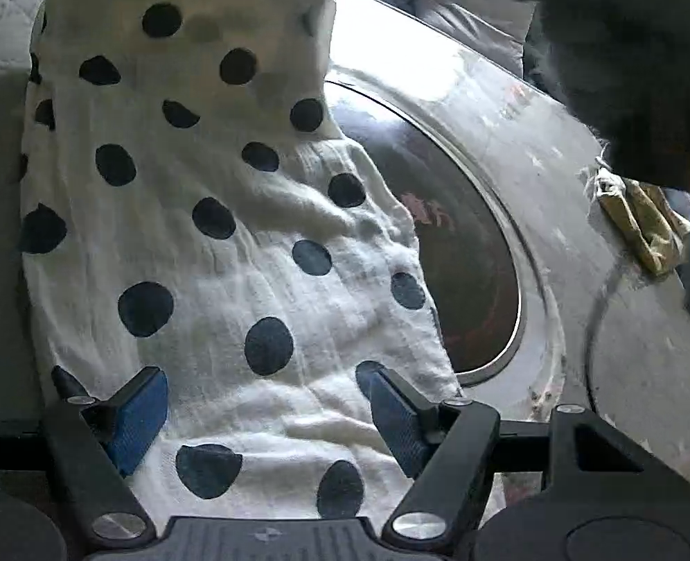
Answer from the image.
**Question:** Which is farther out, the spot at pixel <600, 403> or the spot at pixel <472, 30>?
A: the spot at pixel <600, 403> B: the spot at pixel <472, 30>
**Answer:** B

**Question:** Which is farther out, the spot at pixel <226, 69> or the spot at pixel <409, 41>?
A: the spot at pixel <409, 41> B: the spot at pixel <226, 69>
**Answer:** A

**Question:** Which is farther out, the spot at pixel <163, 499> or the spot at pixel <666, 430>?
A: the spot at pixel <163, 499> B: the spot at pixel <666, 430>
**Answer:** B

